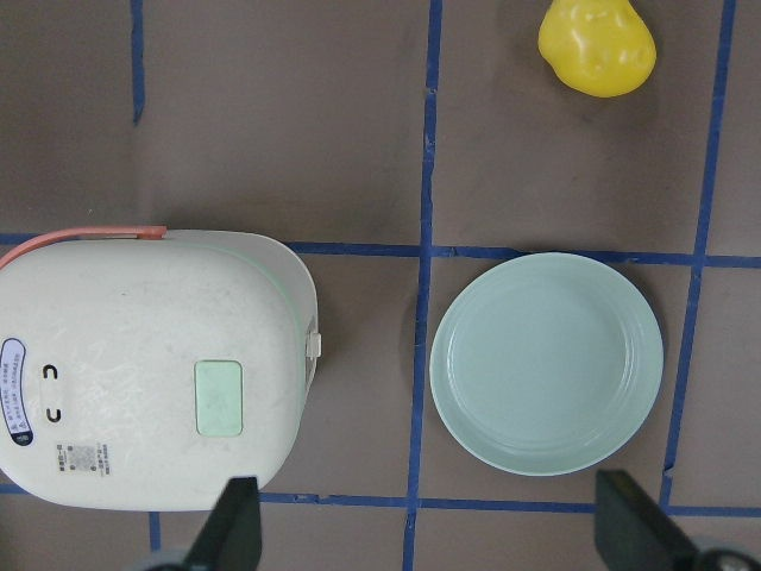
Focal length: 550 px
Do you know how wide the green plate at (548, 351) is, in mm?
Around 203 millimetres across.

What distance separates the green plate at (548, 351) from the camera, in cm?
Close to 49.1 centimetres.

